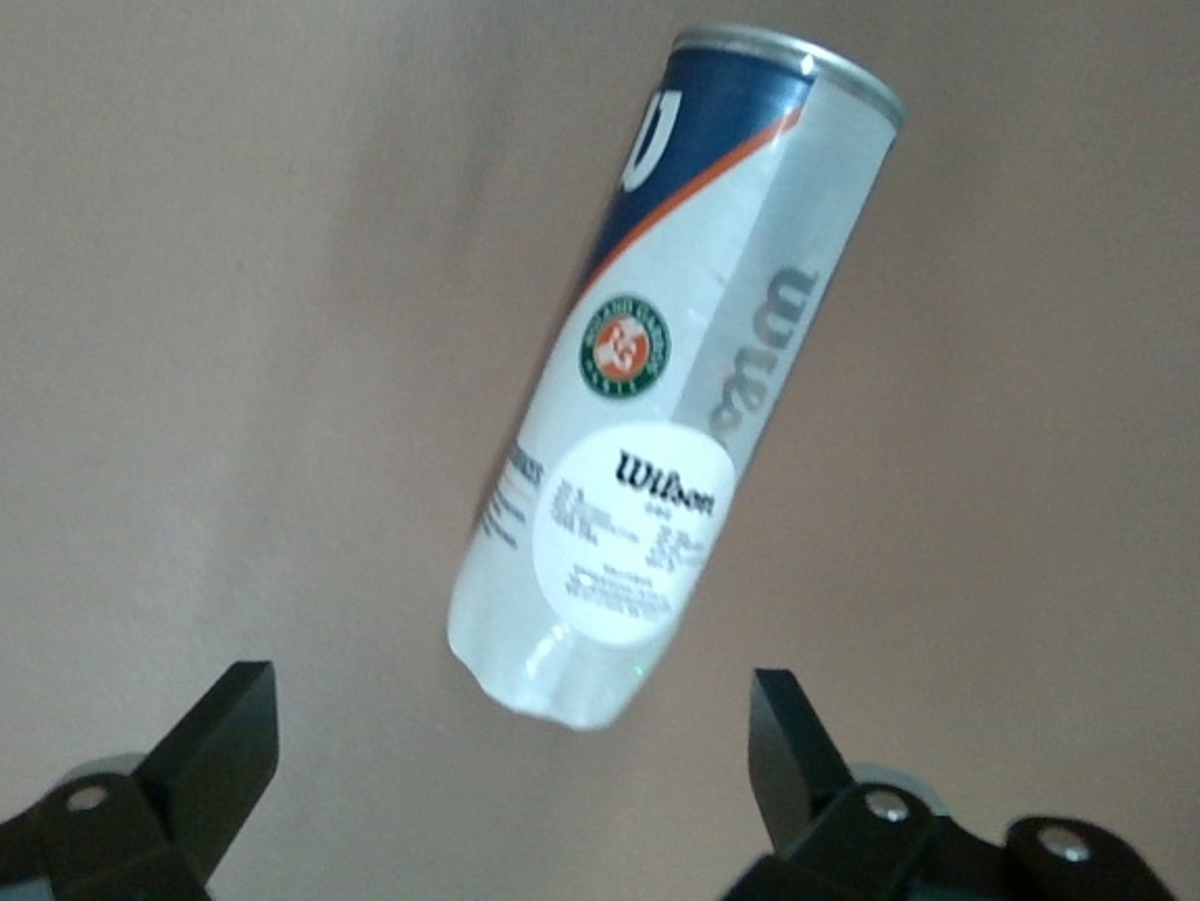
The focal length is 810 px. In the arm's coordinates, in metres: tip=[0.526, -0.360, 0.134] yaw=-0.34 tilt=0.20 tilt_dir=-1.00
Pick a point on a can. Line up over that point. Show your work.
Can: at (764, 136)
Where the gripper would land: (485, 542)
Error right in the picture: about 0.077 m
Error up in the picture: about 0.121 m
Picture right, in the arm's axes = (cos(yaw), sin(yaw)) = (cos(-0.34), sin(-0.34)) = (0.943, -0.333)
Picture up, in the arm's axes = (-sin(yaw), cos(yaw)) = (0.333, 0.943)
Move = error right * picture right + error up * picture up = 0.077 * (0.943, -0.333) + 0.121 * (0.333, 0.943) = (0.113, 0.088) m
Target = tip + move = (0.526, -0.360) + (0.113, 0.088) = (0.639, -0.272) m
Distance to move = sqrt(0.113^2 + 0.088^2) = 0.143 m
Lined up to begin with (within 0.02 m)? 0.143 >= 0.02, so no
